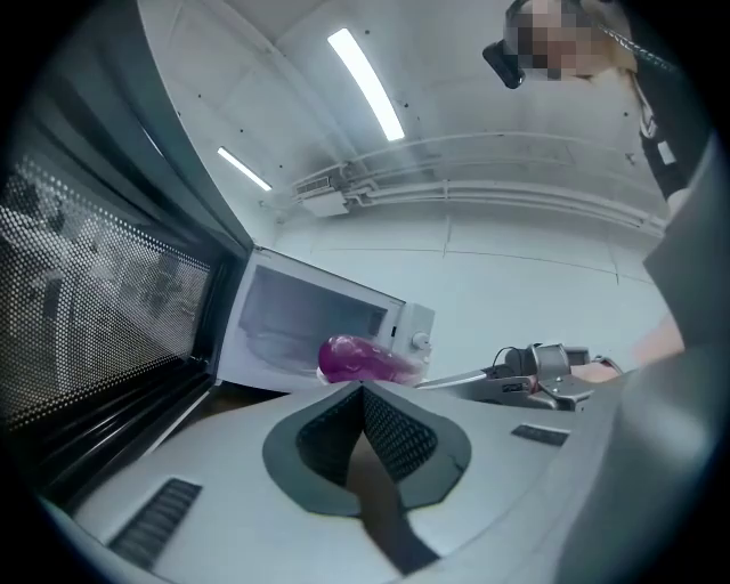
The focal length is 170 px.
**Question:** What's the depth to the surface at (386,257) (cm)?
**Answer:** The depth of the surface at (386,257) is 248.0 cm.

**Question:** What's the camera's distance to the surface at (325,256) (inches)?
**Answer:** Looking through the camera, the surface at (325,256) is about 121.8 in away.

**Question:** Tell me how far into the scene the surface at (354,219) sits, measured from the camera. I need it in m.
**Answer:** The range from the camera to the surface at (354,219) is 3.065 m.

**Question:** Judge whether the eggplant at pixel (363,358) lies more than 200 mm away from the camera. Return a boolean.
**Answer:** false

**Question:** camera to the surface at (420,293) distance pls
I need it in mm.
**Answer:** Relative to the camera, the surface at (420,293) sits at a depth of 2077 mm.

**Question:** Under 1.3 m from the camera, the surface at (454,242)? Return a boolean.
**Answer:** false

